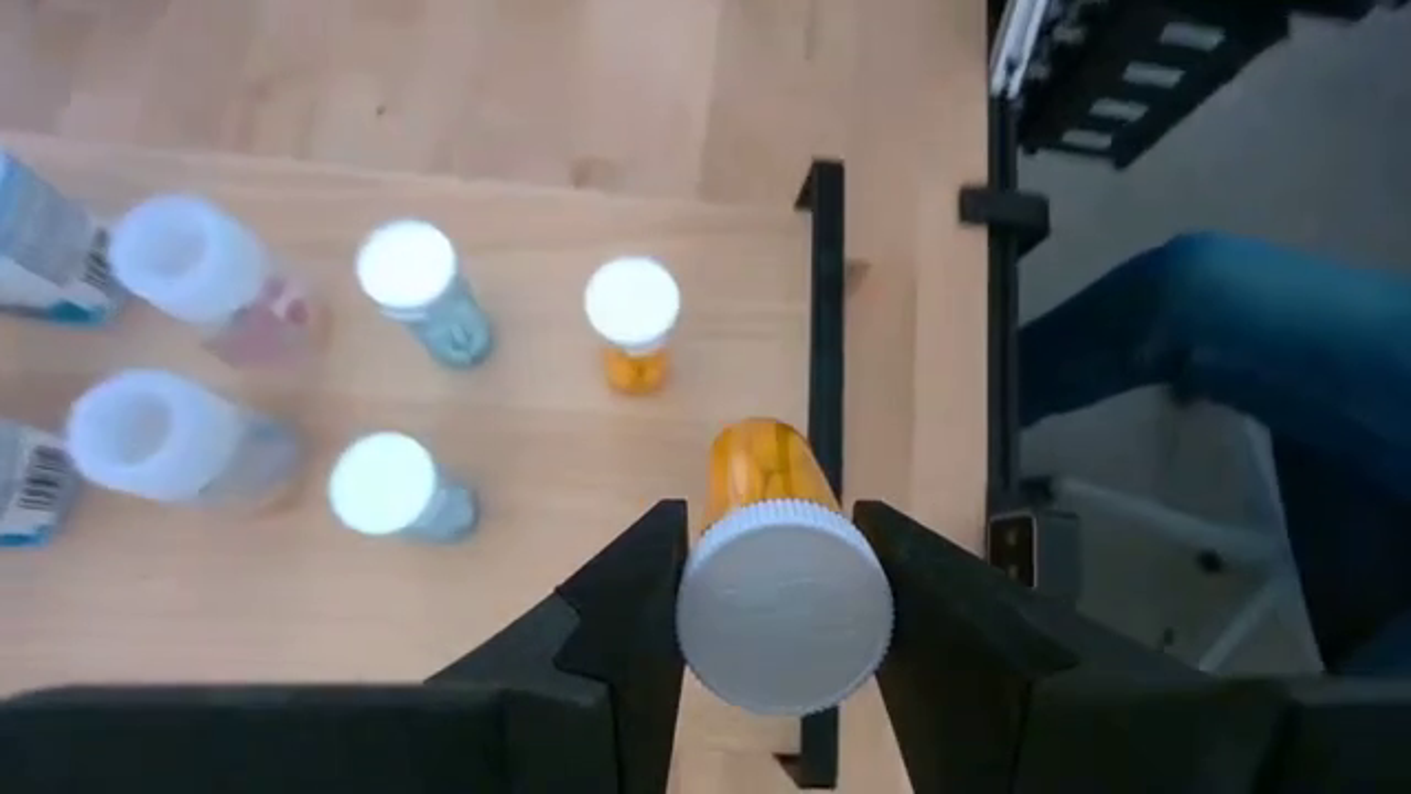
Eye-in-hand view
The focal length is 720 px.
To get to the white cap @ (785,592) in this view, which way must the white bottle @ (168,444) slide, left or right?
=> Right
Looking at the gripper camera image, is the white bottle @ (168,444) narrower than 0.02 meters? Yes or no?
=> No
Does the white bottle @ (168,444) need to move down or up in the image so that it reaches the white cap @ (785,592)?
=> Down
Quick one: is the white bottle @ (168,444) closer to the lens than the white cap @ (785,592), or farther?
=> Farther
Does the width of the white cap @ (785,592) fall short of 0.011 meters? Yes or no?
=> No
